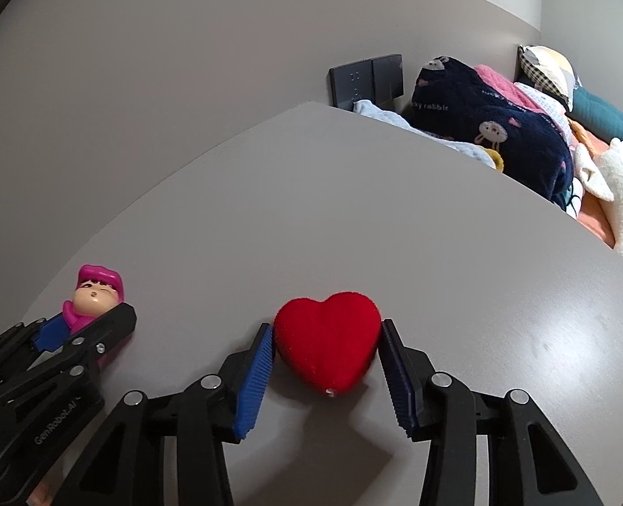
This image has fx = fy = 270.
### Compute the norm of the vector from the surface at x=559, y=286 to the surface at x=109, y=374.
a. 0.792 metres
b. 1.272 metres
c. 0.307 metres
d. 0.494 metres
c

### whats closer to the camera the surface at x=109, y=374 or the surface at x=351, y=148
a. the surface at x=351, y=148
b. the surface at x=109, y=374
b

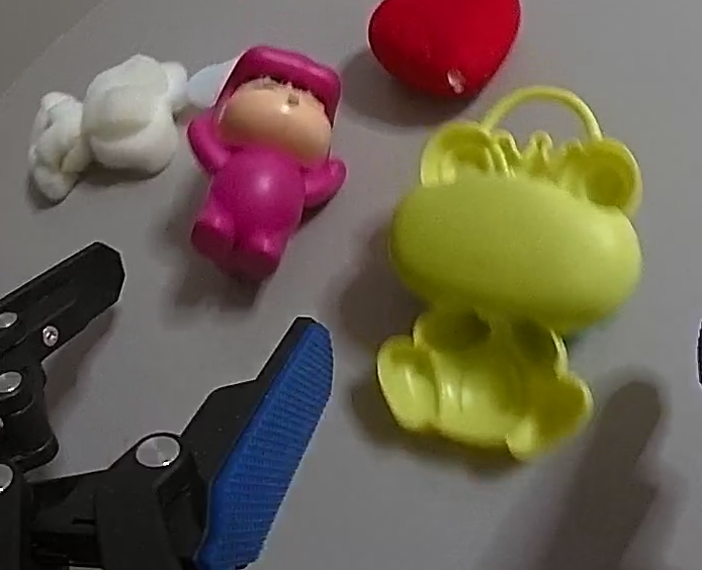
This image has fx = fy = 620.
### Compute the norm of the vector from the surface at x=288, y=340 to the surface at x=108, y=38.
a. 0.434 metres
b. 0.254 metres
b

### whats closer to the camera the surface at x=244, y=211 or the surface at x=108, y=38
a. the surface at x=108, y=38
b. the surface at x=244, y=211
b

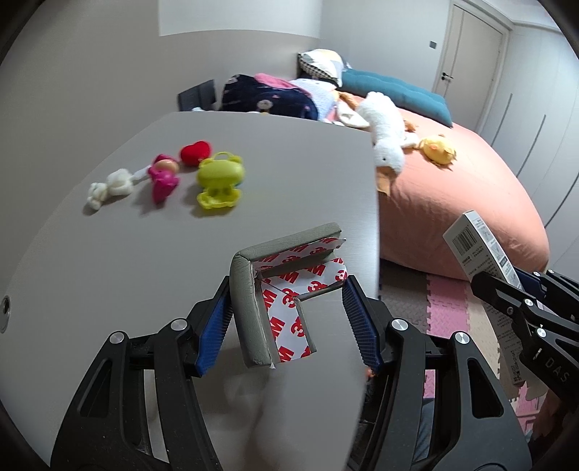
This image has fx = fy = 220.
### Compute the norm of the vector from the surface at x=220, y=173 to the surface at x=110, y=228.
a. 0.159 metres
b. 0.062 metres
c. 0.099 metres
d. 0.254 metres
a

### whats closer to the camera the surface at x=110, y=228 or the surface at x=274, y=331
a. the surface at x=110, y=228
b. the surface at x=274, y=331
b

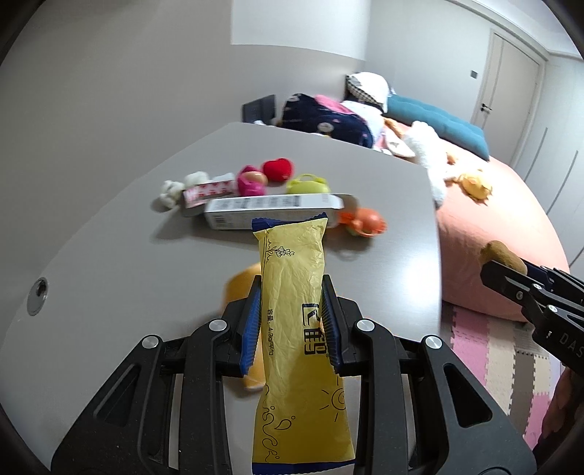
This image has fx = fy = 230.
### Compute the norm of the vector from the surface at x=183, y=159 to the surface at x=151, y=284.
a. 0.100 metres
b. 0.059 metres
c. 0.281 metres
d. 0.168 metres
c

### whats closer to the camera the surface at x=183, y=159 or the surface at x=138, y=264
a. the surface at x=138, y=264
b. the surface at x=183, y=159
a

